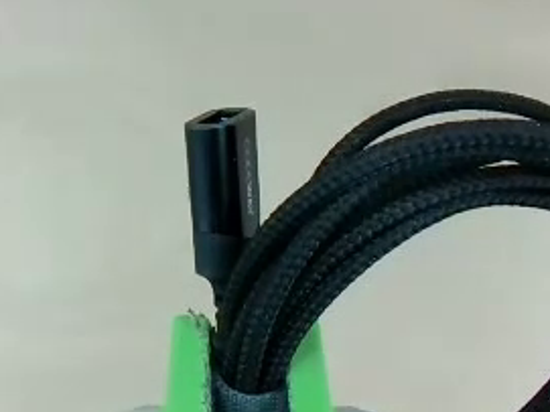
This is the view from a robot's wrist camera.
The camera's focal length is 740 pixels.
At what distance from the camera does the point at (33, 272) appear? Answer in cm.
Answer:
I'd say 32.9cm.
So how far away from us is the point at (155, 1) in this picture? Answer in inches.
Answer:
11.1in, roughly.
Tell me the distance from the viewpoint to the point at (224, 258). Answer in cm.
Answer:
Roughly 13.9cm.
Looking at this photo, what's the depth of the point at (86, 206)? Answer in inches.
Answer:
Looks like 12.5in.
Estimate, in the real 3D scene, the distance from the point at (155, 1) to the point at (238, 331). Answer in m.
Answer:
The distance is about 0.187m.
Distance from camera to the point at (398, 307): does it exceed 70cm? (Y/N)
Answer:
N
